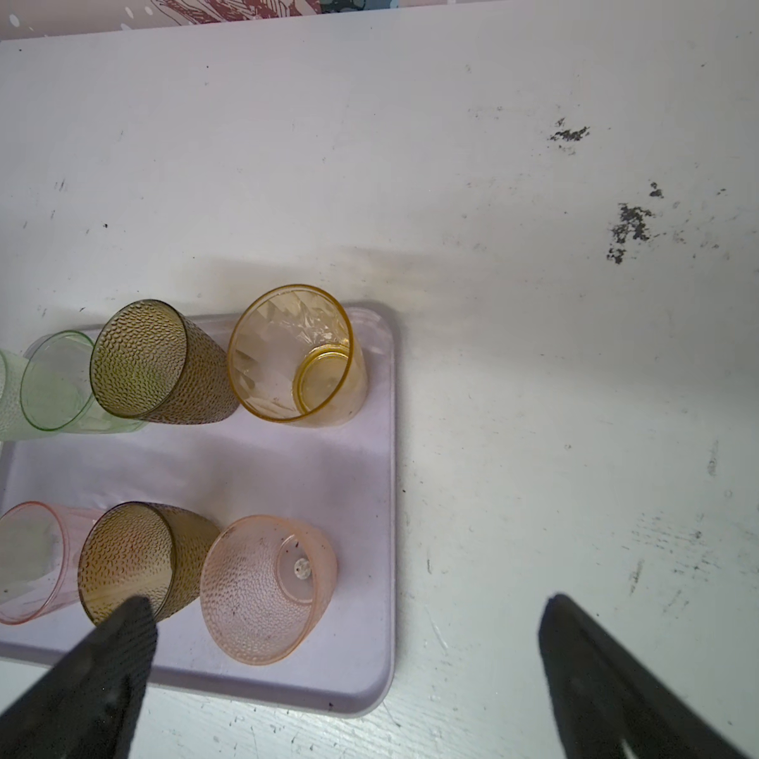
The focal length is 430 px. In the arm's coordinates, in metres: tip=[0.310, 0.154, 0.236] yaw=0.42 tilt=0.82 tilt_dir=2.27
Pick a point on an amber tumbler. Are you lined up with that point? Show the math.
Amber tumbler: at (150, 541)
Spot straight below the gripper: (436, 550)
Error right in the image ≈ -0.169 m
Error up in the image ≈ 0.009 m
Image right, in the arm's axes = (cos(yaw), sin(yaw)) = (cos(0.42), sin(0.42)) = (0.913, 0.408)
Image up, in the arm's axes = (-sin(yaw), cos(yaw)) = (-0.408, 0.913)
Move = error right × image right + error up × image up = -0.169 × (0.913, 0.408) + 0.009 × (-0.408, 0.913) = (-0.158, -0.061) m
Goal = tip + move = (0.310, 0.154) + (-0.158, -0.061) = (0.152, 0.093) m
Length of the move = √((-0.158)² + (-0.061)²) = 0.169 m
Lined up (within 0.02 m)? 0.169 ≥ 0.02, so no
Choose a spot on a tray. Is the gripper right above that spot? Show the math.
Tray: at (238, 467)
Spot straight below the gripper: (436, 550)
Error right in the image ≈ -0.156 m
Error up in the image ≈ 0.059 m
Image right, in the arm's axes = (cos(yaw), sin(yaw)) = (cos(0.42), sin(0.42)) = (0.913, 0.408)
Image up, in the arm's axes = (-sin(yaw), cos(yaw)) = (-0.408, 0.913)
Move = error right × image right + error up × image up = -0.156 × (0.913, 0.408) + 0.059 × (-0.408, 0.913) = (-0.166, -0.010) m
Goal = tip + move = (0.310, 0.154) + (-0.166, -0.010) = (0.144, 0.144) m
Length of the move = √((-0.166)² + (-0.010)²) = 0.166 m
Lined up (within 0.02 m)? 0.166 ≥ 0.02, so no
